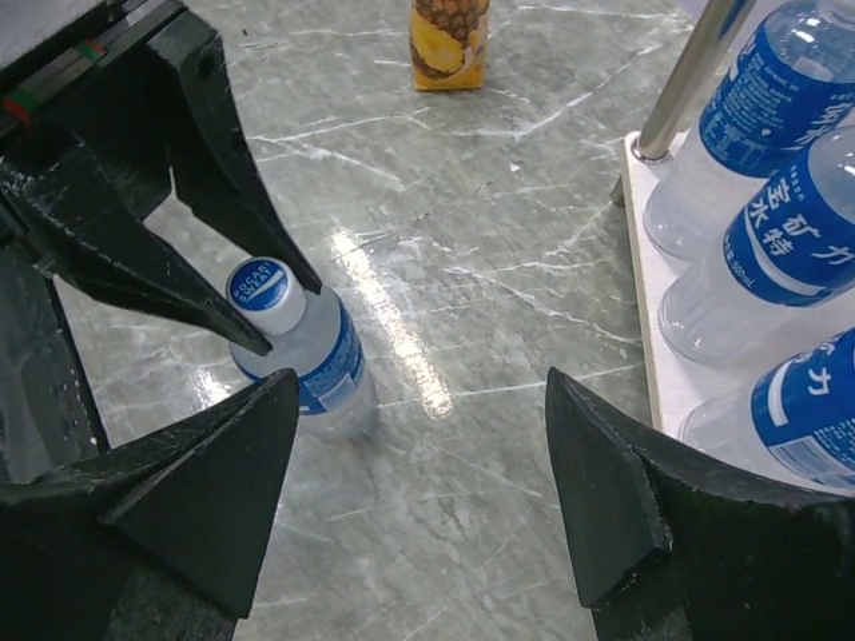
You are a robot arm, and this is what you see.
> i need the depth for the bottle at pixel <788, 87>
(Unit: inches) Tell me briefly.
About 10.0 inches.
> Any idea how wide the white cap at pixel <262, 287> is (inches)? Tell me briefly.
1.4 inches or so.
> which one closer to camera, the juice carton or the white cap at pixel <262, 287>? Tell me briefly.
The white cap is closer.
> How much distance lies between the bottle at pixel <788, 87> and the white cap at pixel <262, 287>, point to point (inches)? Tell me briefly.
~10.6 inches
